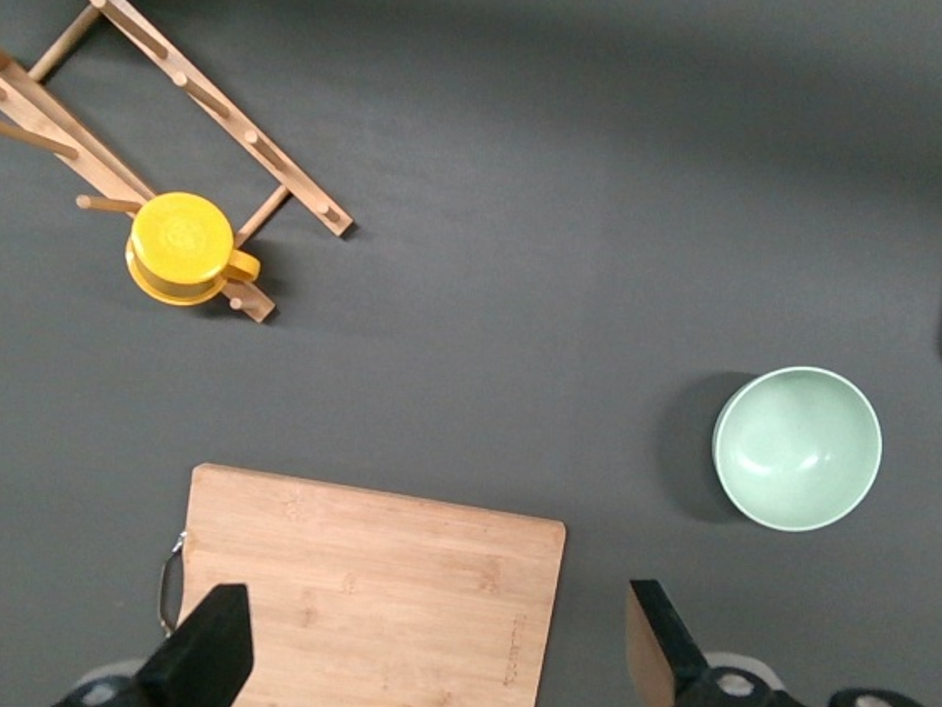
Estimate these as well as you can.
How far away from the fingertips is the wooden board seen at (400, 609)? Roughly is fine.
roughly 439 millimetres

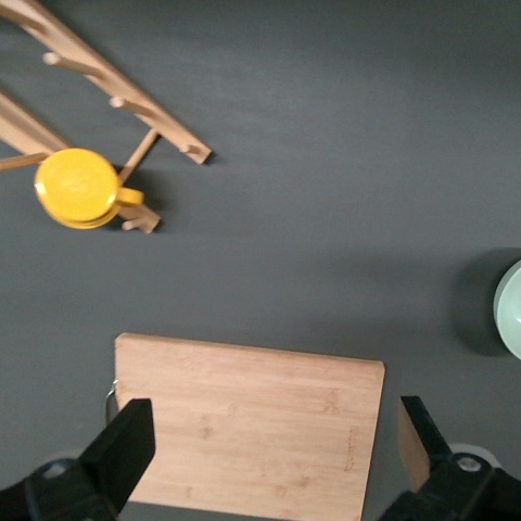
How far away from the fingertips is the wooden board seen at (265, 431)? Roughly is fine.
roughly 404 millimetres

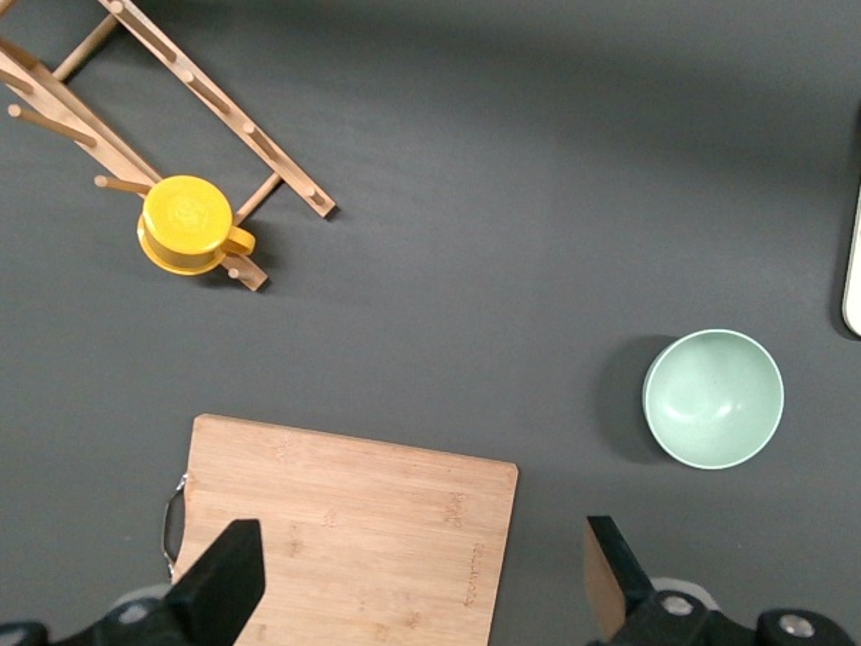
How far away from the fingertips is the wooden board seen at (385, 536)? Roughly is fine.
roughly 430 millimetres

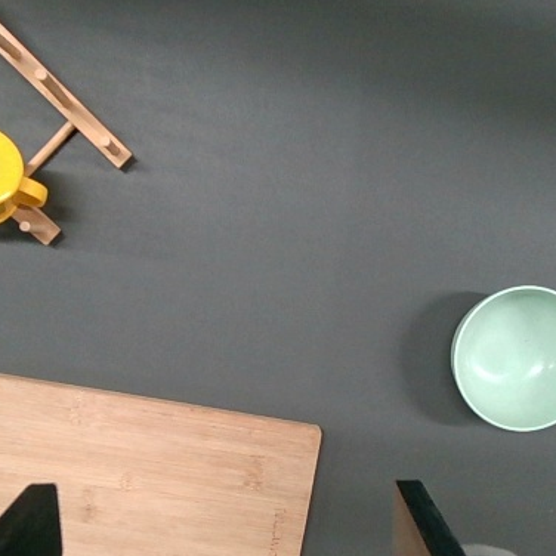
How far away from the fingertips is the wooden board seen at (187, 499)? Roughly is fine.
roughly 427 millimetres

